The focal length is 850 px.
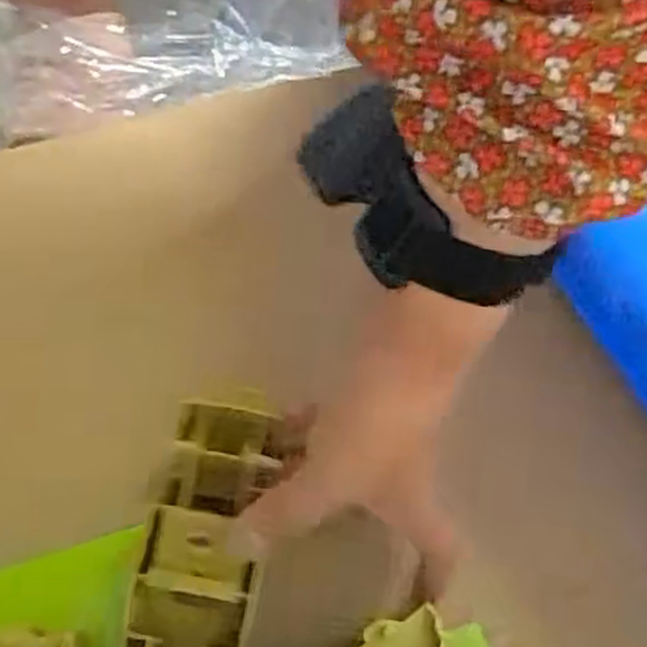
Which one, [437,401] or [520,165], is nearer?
[520,165]

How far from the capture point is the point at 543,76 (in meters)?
0.230

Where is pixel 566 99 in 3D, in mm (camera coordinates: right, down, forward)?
(64, -59, 233)

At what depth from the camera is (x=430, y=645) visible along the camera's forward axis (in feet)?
1.235

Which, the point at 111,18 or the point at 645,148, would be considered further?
the point at 111,18

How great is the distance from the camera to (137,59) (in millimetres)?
599

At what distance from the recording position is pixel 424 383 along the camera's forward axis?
31.0cm

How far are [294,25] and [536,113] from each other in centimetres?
42.3

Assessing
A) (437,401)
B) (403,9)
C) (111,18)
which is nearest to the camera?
(403,9)

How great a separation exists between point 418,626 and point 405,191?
19.4 cm

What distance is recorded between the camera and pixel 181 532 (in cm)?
38.6

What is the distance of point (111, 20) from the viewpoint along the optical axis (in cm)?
60.5

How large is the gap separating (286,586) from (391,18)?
277 mm

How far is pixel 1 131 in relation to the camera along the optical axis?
0.605 meters

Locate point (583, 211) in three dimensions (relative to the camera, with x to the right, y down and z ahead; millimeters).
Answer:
(73, -32, 247)

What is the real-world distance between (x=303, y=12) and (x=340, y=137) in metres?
0.332

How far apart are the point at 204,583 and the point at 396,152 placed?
0.678ft

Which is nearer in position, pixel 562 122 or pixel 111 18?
pixel 562 122

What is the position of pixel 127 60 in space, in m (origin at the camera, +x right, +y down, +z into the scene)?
(-0.136, -0.181, 0.598)

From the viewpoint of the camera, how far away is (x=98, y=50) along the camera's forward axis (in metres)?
0.594

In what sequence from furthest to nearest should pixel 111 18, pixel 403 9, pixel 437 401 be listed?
1. pixel 111 18
2. pixel 437 401
3. pixel 403 9

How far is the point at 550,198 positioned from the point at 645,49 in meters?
0.045

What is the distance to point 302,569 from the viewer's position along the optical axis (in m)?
0.419
